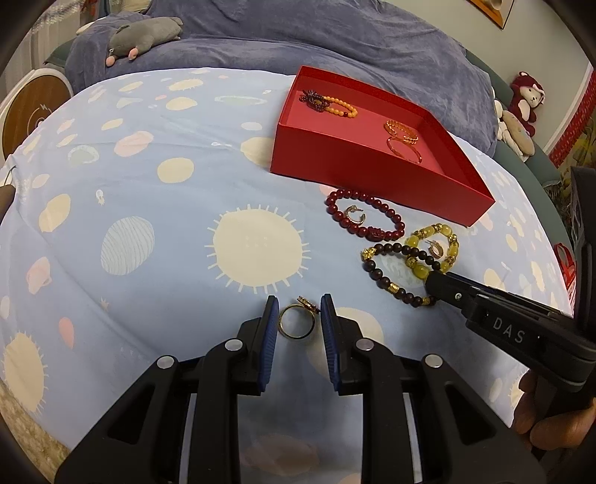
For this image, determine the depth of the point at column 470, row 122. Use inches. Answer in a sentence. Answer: Measured from the camera, the point at column 470, row 122 is 32.0 inches away.
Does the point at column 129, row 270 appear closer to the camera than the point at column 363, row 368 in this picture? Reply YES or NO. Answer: NO
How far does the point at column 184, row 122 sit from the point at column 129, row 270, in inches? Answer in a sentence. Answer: The vector from the point at column 129, row 270 to the point at column 184, row 122 has a length of 7.3 inches.
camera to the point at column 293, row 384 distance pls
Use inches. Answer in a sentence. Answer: The point at column 293, row 384 is at a depth of 4.2 inches.
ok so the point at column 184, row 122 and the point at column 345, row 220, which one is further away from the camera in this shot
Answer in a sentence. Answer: Between the point at column 184, row 122 and the point at column 345, row 220, the object deeper in the scene is the point at column 184, row 122.
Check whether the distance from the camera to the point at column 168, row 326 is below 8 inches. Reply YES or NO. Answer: YES
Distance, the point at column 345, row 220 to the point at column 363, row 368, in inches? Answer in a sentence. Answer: The estimated distance from the point at column 363, row 368 to the point at column 345, row 220 is 4.8 inches.
